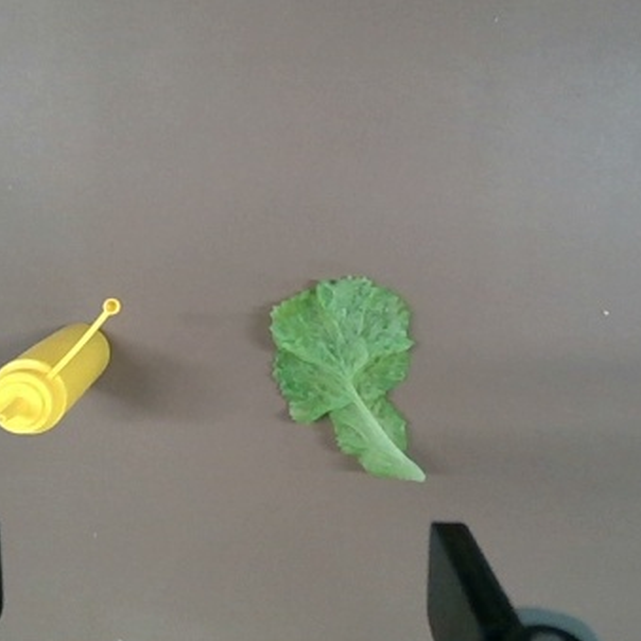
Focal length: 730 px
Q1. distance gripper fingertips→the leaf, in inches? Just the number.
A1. 16.2

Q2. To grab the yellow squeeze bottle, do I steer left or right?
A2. left

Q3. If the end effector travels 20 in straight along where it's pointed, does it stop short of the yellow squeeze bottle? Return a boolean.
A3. false

